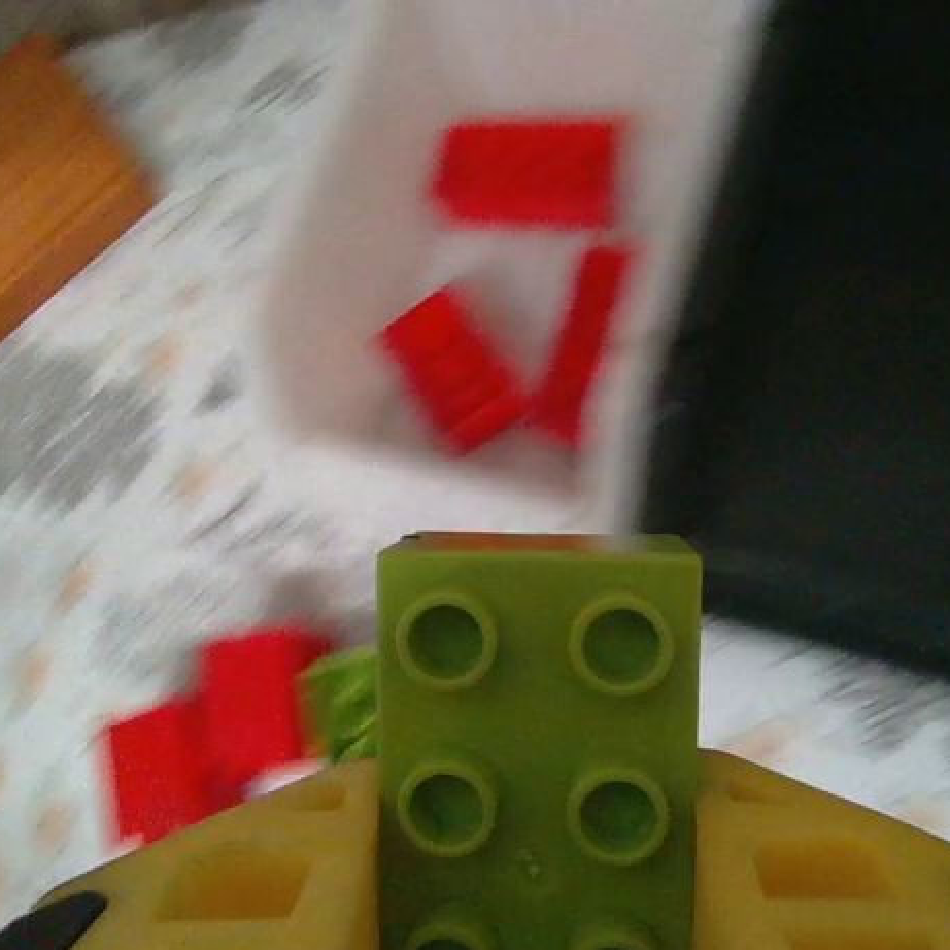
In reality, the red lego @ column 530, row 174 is 0.036 meters wide.
